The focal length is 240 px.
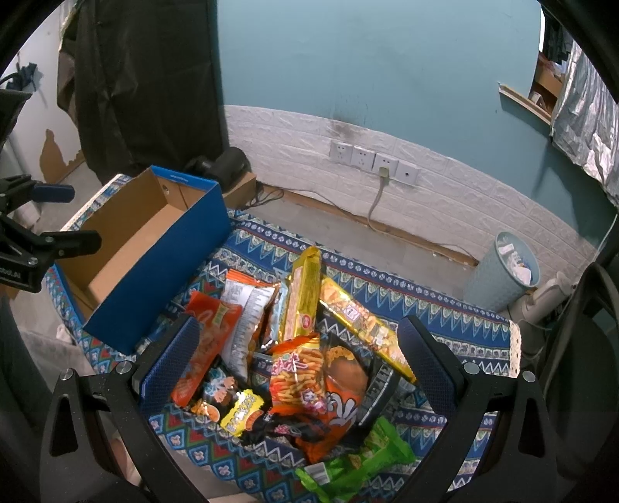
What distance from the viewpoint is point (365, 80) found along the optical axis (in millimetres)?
593

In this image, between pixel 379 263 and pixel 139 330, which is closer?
pixel 139 330

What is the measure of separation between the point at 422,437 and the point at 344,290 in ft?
0.88

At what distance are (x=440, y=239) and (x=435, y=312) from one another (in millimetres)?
660

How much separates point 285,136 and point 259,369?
33.55 inches

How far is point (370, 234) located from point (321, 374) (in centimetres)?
81.9

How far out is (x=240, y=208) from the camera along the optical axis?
1051mm

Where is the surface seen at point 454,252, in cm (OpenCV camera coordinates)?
(66.8, 0.7, 87.5)

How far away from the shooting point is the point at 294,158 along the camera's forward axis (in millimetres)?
942

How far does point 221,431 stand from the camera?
228mm

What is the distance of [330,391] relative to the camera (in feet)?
0.77

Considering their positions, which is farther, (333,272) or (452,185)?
(452,185)

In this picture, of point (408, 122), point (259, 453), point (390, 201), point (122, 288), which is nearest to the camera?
point (259, 453)

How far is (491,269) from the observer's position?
60.8cm

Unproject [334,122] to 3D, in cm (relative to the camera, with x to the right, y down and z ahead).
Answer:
(12.4, -45.2, 75.3)

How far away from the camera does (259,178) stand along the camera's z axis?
3.631 ft

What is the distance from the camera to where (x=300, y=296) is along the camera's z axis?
32.4cm

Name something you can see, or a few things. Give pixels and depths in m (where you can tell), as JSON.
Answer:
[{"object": "orange noodle bag", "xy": [298, 368], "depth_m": 0.217}, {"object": "pale blue waste bin", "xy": [503, 267], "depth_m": 0.543}, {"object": "long gold pack", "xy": [302, 298], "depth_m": 0.323}, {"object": "empty blue cardboard box", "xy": [155, 248], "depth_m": 0.285}, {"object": "green packet", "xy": [360, 464]}]
